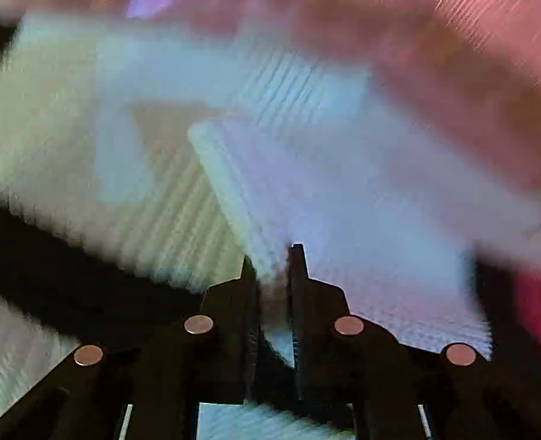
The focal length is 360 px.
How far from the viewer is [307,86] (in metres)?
0.195

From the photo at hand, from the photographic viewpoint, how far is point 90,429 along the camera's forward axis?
0.058 meters

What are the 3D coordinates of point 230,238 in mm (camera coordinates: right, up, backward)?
(-16, -8, -144)

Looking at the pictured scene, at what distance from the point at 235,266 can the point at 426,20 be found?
7.99 inches

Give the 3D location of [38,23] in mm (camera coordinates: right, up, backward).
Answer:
(-146, 114, -166)

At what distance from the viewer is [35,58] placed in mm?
156

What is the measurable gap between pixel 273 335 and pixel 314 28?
0.197m

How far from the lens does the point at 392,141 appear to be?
0.203 metres

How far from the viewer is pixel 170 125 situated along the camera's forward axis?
0.158m

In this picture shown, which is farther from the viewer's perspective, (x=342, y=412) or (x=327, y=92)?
(x=327, y=92)

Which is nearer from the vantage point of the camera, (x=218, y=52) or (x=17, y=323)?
(x=17, y=323)

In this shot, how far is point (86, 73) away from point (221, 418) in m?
0.171

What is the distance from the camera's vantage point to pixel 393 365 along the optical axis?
0.230ft

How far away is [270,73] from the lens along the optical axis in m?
0.190

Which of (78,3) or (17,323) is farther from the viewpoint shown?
(78,3)

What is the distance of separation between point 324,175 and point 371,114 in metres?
0.062

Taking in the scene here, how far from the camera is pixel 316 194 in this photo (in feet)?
0.552

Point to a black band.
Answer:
(52, 273)
